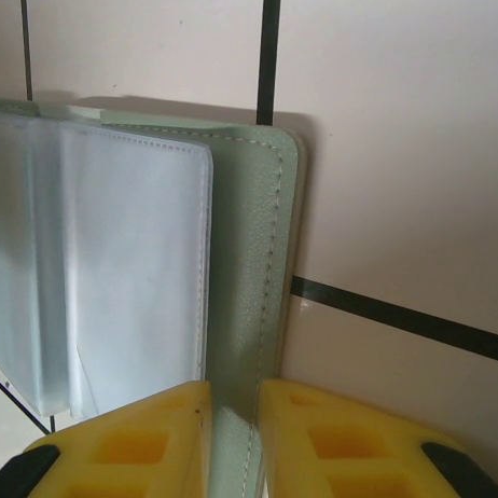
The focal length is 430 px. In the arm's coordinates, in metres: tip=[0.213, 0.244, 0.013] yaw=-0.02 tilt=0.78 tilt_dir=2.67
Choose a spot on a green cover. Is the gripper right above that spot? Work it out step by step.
Green cover: pixel (259, 161)
Going straight down, the gripper lands at: (243, 397)
Gap right in the image: about 0.005 m
Gap up in the image: about 0.051 m
Image right, in the arm's axes = (cos(yaw), sin(yaw)) = (cos(-0.02), sin(-0.02)) = (1.000, -0.020)
Image up, in the arm's axes = (-sin(yaw), cos(yaw)) = (0.020, 1.000)
Move = gap right * image right + gap up * image up = 0.005 * (1.000, -0.020) + 0.051 * (0.020, 1.000) = (0.006, 0.051) m
New position = tip + move = (0.213, 0.244) + (0.006, 0.051) = (0.219, 0.295) m
Distance to move = sqrt(0.006^2 + 0.051^2) = 0.051 m
Lined up (within 0.02 m)? 0.051 >= 0.02, so no
